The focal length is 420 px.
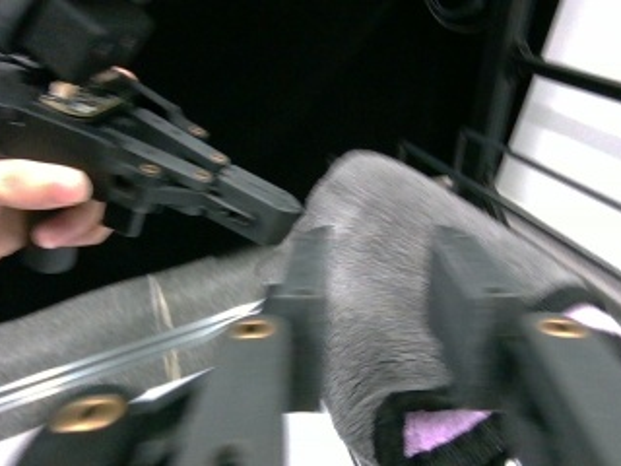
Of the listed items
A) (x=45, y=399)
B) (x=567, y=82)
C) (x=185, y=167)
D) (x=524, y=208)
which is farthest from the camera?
(x=524, y=208)

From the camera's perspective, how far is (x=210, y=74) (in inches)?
42.74

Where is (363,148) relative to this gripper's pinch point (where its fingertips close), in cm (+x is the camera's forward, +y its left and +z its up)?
(127.2, -16.1, 28.5)

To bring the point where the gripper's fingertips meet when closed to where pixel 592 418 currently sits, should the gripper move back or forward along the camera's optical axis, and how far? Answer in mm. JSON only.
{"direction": "back", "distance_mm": 64}

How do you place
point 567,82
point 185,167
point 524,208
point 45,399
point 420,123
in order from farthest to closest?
point 524,208 > point 420,123 > point 45,399 > point 567,82 > point 185,167

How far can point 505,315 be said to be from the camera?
7.2cm

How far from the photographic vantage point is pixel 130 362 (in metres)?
1.271

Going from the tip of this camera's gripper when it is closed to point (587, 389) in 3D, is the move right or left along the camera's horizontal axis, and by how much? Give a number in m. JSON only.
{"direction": "right", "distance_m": 0.018}

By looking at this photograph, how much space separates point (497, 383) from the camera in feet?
0.244

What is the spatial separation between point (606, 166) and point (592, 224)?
20.7 centimetres

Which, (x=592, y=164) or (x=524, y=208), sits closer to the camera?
(x=592, y=164)

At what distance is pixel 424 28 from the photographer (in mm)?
1222

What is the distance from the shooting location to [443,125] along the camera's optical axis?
4.775ft

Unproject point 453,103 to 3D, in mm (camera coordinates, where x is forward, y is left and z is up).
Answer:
(1414, -492, 444)

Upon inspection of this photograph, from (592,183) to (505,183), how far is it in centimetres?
37.4

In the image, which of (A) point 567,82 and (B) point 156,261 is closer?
(A) point 567,82

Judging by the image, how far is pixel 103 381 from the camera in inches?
48.40

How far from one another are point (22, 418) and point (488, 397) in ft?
4.643

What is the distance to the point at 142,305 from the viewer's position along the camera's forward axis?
1.438m

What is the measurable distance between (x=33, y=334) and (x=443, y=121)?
1497 millimetres

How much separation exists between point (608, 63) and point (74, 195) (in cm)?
147.9

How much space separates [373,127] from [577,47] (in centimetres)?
67.8

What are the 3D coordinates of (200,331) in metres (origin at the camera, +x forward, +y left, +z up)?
(1.345, 0.339, -0.306)

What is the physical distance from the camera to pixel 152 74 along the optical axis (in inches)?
40.94

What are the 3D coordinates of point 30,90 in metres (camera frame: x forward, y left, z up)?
(0.180, 0.114, 0.058)

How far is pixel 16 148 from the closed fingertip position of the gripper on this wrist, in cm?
15.0
